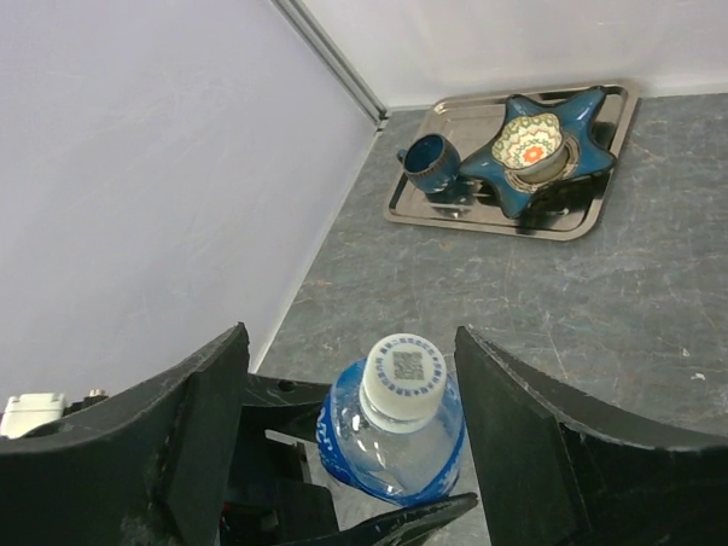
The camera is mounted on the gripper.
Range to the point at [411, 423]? Roughly 0.179m from the viewpoint.
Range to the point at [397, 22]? Roughly 0.757m from the viewpoint.
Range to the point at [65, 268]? Roughly 0.652m from the viewpoint.
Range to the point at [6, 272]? Roughly 0.603m from the viewpoint.
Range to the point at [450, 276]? Roughly 0.682m from the viewpoint.
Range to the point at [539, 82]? Roughly 0.736m from the viewpoint.
